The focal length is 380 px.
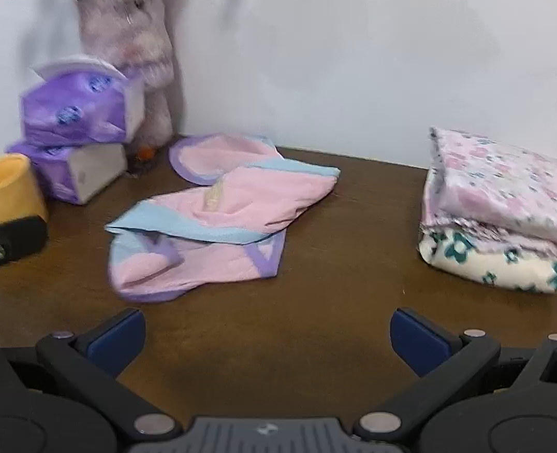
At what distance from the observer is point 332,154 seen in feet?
1.712

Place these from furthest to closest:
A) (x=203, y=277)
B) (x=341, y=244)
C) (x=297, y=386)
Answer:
(x=341, y=244) > (x=203, y=277) > (x=297, y=386)

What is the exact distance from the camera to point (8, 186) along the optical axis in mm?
343

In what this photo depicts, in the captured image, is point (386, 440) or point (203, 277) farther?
point (203, 277)

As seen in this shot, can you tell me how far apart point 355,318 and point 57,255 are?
0.990 ft

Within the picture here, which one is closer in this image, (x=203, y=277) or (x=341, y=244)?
(x=203, y=277)

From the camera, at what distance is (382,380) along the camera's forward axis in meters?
0.251

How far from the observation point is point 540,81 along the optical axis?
38.7 centimetres

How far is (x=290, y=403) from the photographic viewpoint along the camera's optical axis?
0.240 m

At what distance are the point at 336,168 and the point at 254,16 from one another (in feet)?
0.799

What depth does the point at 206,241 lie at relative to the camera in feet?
1.186

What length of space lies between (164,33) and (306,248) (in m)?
0.360

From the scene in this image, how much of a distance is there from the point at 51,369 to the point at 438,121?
51.1 centimetres

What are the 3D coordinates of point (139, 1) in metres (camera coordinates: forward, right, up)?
(0.413, -0.178, 0.288)

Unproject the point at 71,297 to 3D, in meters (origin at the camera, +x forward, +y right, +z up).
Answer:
(0.312, -0.187, -0.066)

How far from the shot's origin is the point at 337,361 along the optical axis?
10.50 inches

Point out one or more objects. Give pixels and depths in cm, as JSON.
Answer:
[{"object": "brown table", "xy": [347, 281], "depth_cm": 33.0}, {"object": "yellow mug", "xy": [0, 188], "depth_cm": 33.8}]

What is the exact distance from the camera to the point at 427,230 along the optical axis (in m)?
0.320
